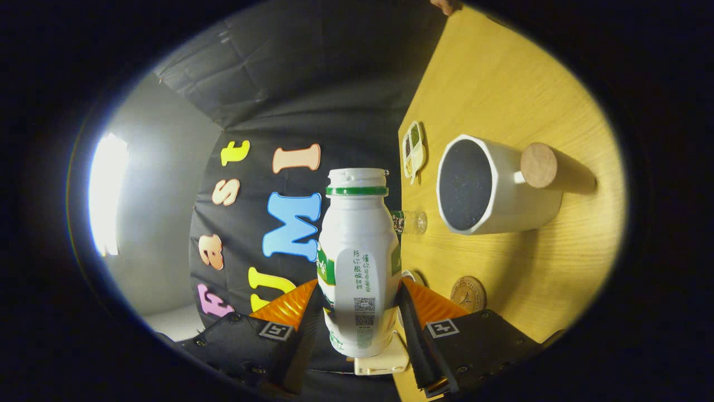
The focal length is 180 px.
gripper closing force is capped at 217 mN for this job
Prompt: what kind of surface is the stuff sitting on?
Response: a light wood-look table

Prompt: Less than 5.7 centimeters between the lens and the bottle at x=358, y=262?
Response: no

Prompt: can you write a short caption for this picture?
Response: a gripper with orange fingers holds a white and green bottle near a white mug on a table.

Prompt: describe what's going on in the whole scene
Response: a fisheye view turned on its side shows a gripper with orange fingertips holding a white plastic bottle with green details. a white mug with a wooden handle and a few small items sit on a wood table. behind them, colorful letters are stuck on a black backdrop.

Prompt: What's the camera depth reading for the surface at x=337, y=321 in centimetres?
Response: 10.6

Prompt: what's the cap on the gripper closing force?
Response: the closing force is capped at 217 mN.

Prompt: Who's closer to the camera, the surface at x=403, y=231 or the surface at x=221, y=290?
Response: surface at x=403, y=231

